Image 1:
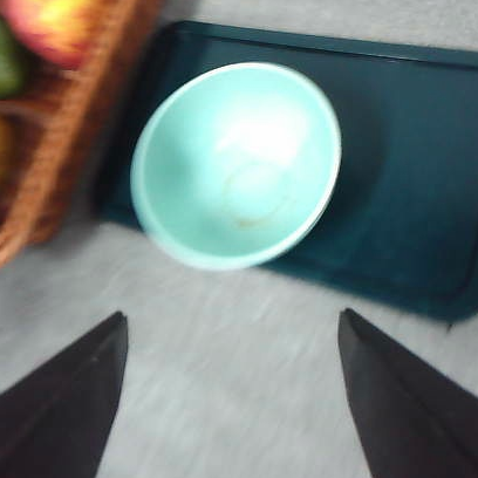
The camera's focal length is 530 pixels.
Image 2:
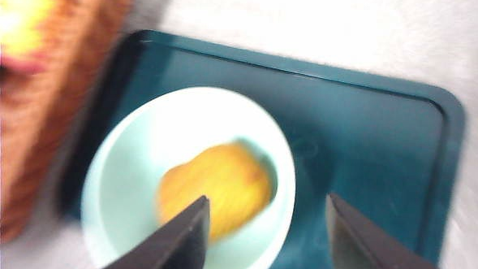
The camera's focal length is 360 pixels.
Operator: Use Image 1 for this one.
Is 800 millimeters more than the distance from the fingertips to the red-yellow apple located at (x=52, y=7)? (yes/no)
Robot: Yes.
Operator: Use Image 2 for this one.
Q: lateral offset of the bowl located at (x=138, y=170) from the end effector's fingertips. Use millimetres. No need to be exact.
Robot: Left: 84 millimeters.
